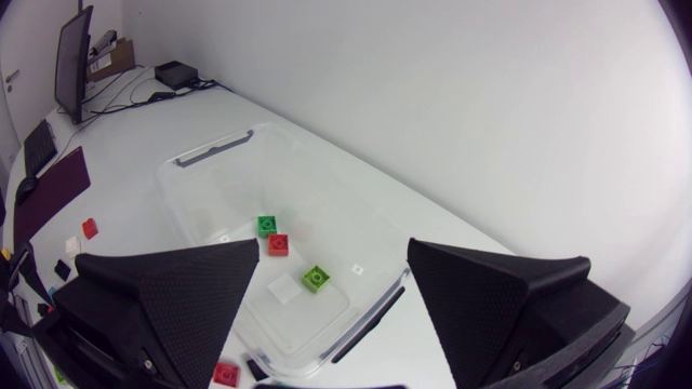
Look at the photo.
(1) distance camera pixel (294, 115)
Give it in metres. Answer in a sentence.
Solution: Along the camera's viewing axis, pixel (294, 115) is 0.692m out.
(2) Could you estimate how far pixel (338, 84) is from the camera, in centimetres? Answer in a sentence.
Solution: From the viewpoint of this photo, pixel (338, 84) is 56.4cm away.
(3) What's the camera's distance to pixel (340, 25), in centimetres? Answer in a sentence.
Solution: The z-distance from the camera to pixel (340, 25) is 47.7cm.
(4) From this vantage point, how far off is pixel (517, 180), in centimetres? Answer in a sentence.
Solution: The distance between the lens and pixel (517, 180) is 42.6cm.
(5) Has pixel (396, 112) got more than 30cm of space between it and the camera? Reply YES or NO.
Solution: YES
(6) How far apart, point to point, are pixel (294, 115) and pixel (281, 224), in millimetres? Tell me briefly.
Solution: Straight-line distance, pixel (294, 115) to pixel (281, 224): 393mm.
